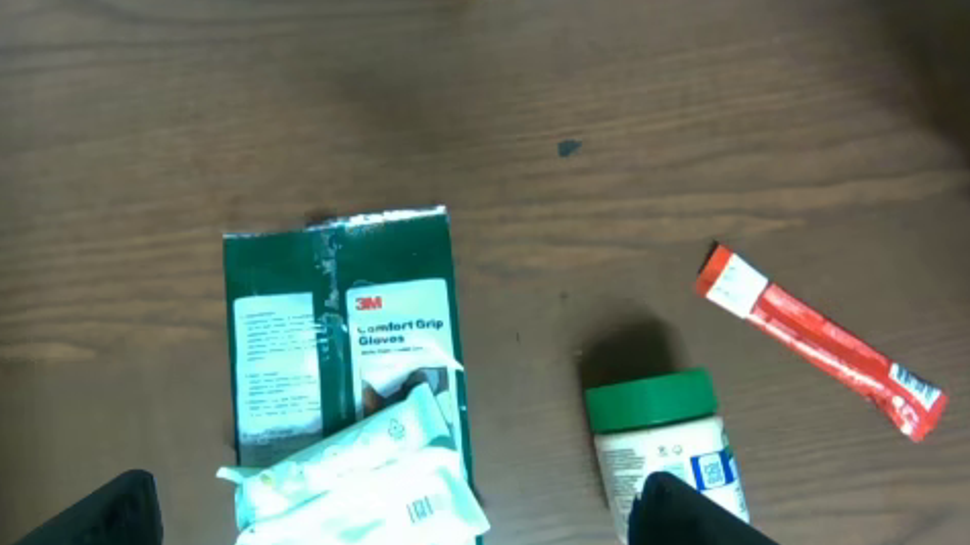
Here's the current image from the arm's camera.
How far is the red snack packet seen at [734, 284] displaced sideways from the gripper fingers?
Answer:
That's 8.2 inches to the right.
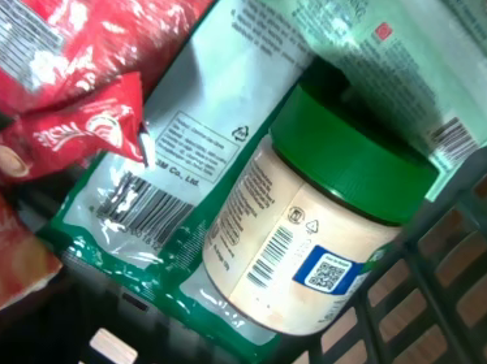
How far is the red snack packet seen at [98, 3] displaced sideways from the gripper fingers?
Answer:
That's 2.9 inches to the left.
